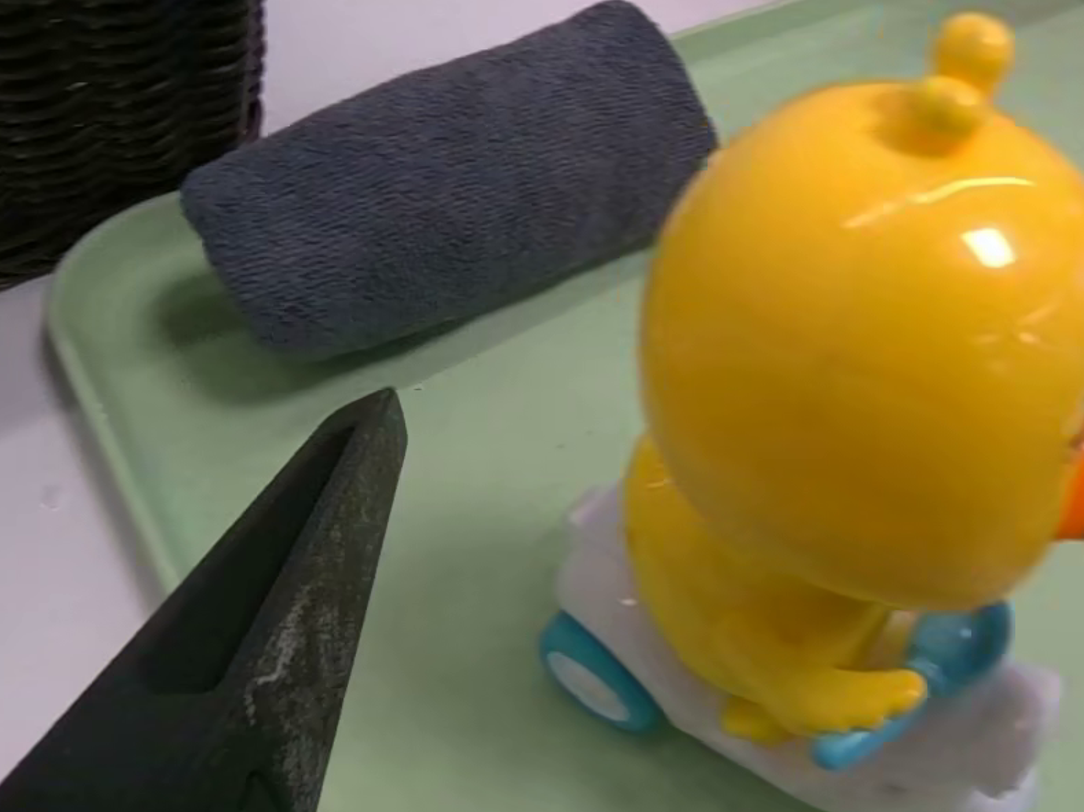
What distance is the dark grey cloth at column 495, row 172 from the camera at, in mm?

193 millimetres

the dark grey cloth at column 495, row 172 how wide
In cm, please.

5.4 centimetres

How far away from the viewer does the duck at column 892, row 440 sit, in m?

0.081 metres

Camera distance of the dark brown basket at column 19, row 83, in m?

0.174 metres

